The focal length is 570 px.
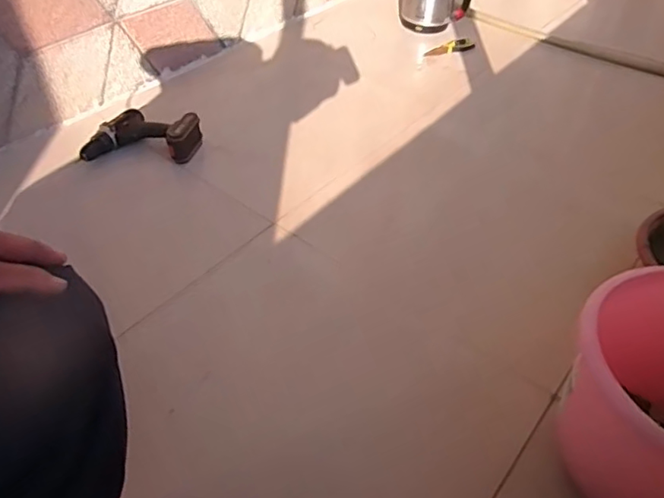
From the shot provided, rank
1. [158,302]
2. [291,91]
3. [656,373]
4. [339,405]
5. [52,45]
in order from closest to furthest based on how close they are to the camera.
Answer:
[656,373] < [339,405] < [158,302] < [52,45] < [291,91]

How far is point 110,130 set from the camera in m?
1.259

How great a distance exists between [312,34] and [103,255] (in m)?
0.999

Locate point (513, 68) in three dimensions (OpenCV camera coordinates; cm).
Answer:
(50.8, -50.6, 160.1)

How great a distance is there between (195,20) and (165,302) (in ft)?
2.791

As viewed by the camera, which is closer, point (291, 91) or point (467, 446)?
point (467, 446)

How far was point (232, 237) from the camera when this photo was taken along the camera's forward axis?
3.601 feet

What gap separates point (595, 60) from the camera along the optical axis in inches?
65.23

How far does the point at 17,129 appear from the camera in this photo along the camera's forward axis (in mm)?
1255

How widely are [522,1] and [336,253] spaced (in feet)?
4.958

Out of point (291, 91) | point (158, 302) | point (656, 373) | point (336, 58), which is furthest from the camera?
point (336, 58)

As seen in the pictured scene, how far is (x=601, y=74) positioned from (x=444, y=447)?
127.9 cm

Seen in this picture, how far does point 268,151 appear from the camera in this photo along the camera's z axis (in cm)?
126.9

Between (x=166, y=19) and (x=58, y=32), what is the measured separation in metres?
0.280

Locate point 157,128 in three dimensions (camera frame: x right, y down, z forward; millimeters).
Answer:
(-389, -269, 1274)

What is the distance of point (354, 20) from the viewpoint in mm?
1776

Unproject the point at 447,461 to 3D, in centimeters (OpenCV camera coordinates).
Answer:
(15.9, 29.5, 79.0)

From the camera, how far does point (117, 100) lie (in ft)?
4.580

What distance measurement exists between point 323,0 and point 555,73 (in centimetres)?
73.9

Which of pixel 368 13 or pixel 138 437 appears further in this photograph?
pixel 368 13

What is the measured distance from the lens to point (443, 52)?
1646 mm

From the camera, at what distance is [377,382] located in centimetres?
90.9

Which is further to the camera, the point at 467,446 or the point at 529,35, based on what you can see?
the point at 529,35
